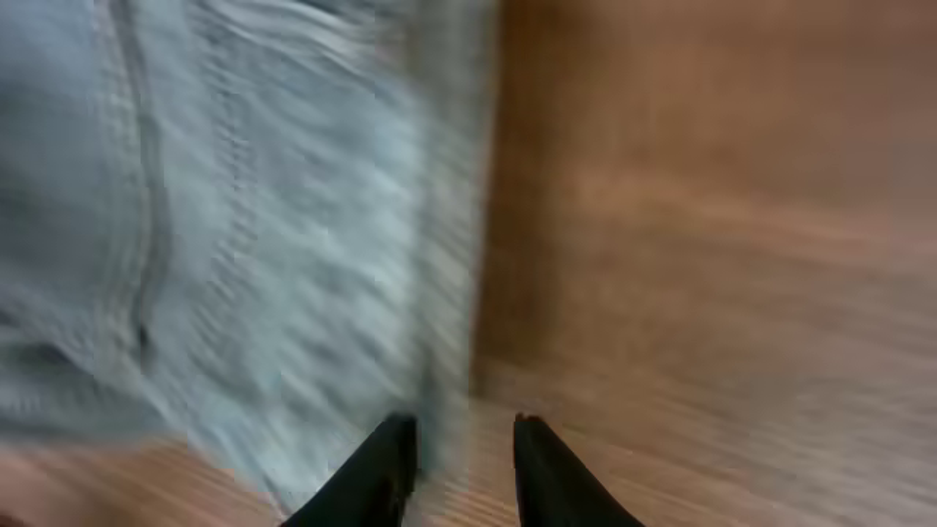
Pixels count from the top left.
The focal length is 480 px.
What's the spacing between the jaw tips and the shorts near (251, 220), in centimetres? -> 14.9 cm
